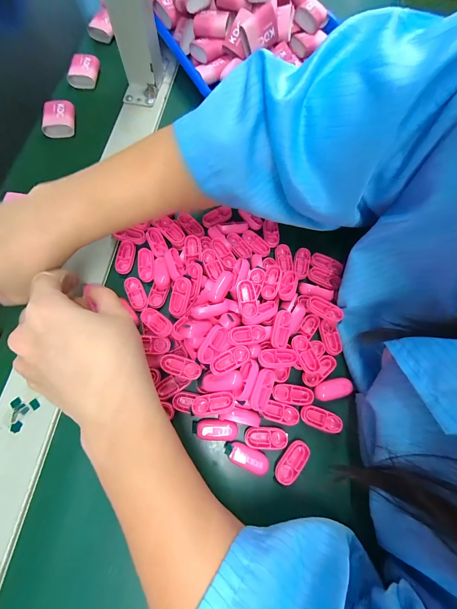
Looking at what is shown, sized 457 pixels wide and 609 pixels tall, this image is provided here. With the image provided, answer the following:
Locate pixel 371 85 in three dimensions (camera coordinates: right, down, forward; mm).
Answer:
(83, -127, 149)

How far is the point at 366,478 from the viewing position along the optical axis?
171 millimetres

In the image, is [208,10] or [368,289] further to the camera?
[208,10]

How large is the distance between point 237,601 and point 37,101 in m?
1.506

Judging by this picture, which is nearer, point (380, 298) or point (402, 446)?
point (402, 446)

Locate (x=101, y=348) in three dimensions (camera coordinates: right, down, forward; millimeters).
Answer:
(-79, 27, 158)

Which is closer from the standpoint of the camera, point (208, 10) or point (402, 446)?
point (402, 446)

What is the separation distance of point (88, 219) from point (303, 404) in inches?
8.83

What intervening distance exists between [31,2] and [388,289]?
127.3cm

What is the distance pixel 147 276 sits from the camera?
245 mm

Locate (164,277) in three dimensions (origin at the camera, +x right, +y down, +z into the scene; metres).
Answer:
(-0.058, -0.025, 0.233)

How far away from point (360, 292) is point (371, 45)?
0.546 ft

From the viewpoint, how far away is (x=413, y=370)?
16.5 centimetres

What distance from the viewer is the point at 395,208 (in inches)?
7.42

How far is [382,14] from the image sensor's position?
15.7 centimetres

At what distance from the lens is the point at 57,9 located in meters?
0.786

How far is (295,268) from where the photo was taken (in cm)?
25.9

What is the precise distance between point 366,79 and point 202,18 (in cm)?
29.7

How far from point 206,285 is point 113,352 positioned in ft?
0.314

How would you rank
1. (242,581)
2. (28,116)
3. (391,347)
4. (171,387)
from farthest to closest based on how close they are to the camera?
(28,116) > (171,387) > (391,347) > (242,581)

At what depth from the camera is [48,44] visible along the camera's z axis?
34.18 inches

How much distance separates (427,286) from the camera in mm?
197

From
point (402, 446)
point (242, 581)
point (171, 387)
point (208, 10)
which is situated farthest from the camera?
point (208, 10)
